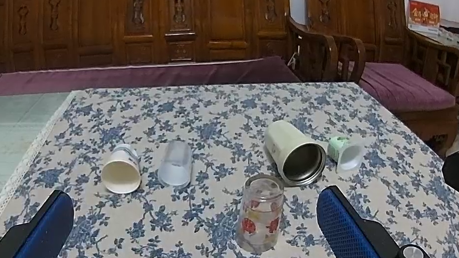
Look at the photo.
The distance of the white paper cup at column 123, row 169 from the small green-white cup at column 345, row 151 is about 429 millimeters.
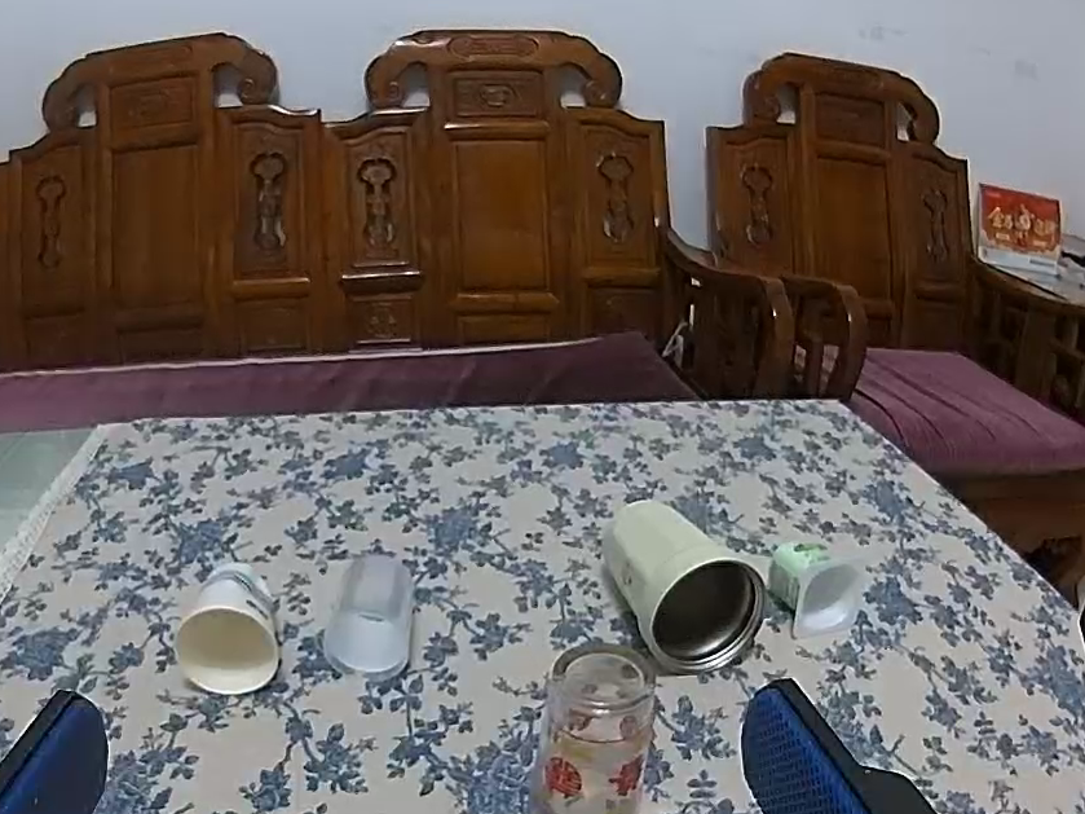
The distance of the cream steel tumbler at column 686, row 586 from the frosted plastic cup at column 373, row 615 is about 223 millimeters.
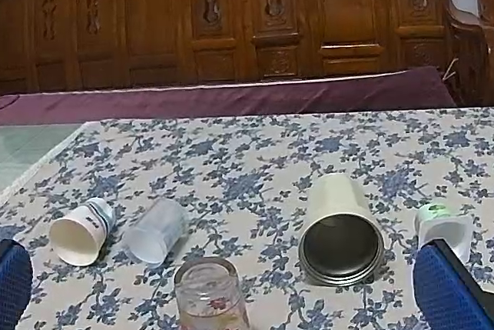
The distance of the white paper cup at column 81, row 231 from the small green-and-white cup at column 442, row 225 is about 429 millimeters.
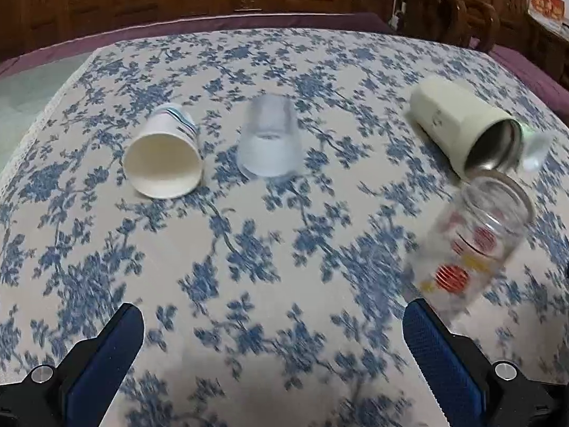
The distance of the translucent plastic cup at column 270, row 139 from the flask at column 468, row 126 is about 197 millimeters.
